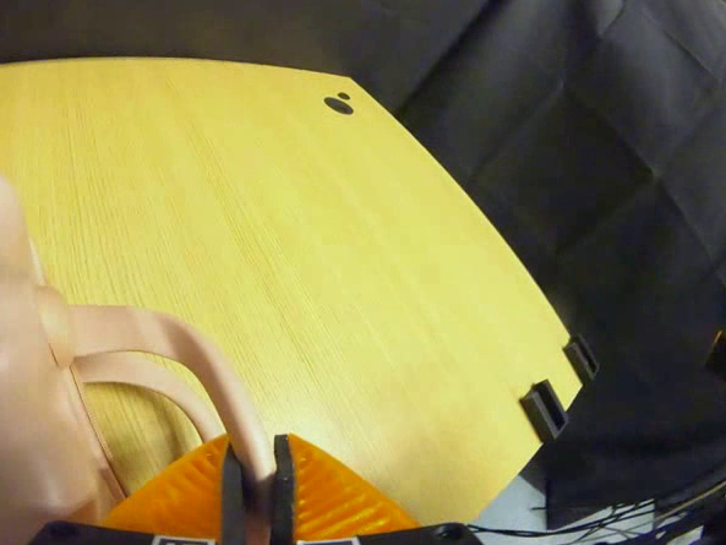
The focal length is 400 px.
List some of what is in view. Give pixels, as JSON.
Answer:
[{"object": "wooden table", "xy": [265, 219]}]

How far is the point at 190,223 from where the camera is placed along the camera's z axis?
30.4 cm

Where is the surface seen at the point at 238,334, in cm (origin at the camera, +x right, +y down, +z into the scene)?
(-8.8, 5.2, 27.3)

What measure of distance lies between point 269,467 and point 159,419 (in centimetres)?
13.6

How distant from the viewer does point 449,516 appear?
0.907 ft

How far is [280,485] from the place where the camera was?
0.323 ft

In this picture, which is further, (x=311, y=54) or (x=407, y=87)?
(x=407, y=87)

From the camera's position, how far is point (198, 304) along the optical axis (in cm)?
26.8

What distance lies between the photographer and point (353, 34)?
0.536 m

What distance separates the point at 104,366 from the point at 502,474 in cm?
37.1

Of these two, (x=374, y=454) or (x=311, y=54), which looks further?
(x=311, y=54)

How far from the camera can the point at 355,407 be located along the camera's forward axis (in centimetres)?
29.2

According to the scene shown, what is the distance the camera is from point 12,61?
0.887ft

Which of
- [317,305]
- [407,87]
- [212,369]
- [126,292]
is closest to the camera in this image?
[212,369]

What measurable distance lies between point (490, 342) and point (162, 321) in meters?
0.384

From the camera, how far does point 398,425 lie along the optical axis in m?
0.304

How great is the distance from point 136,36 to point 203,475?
531 mm

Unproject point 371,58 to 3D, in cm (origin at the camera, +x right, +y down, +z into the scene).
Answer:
(3.8, -43.2, 61.9)
